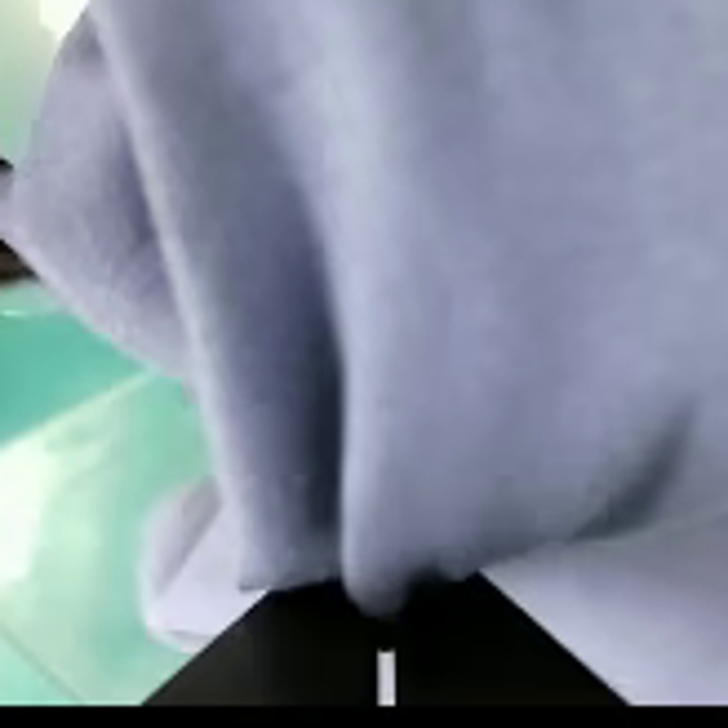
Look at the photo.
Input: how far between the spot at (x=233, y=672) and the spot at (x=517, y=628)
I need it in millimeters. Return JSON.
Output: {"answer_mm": 34}
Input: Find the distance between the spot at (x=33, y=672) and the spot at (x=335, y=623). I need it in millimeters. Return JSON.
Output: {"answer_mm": 295}
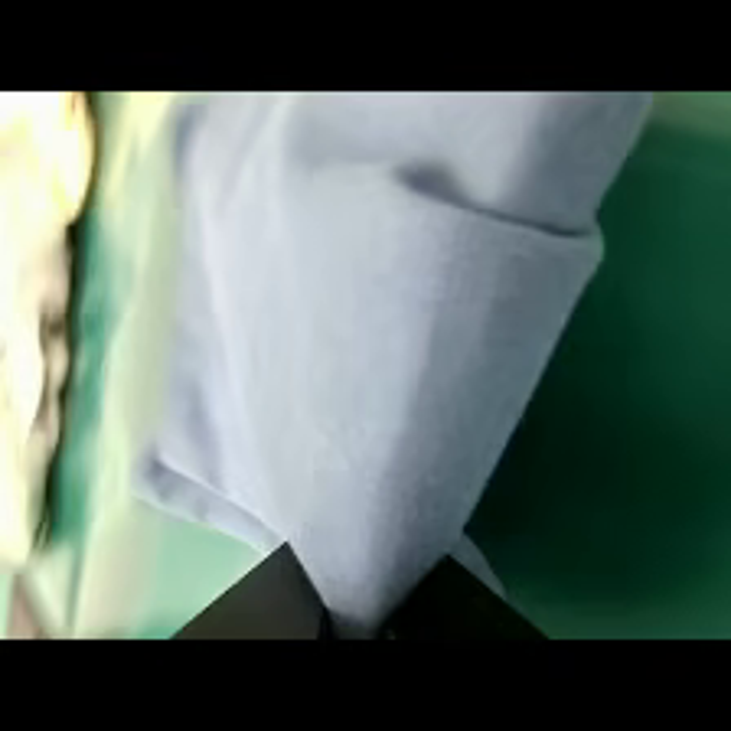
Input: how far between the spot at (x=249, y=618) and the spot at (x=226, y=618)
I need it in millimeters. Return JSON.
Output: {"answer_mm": 3}
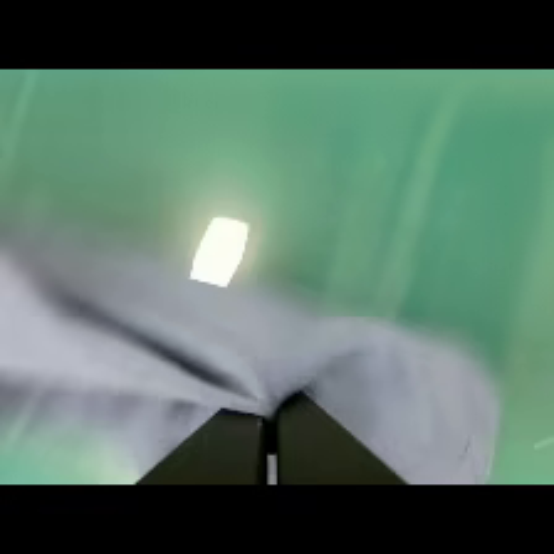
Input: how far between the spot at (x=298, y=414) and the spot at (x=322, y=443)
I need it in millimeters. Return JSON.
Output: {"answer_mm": 17}
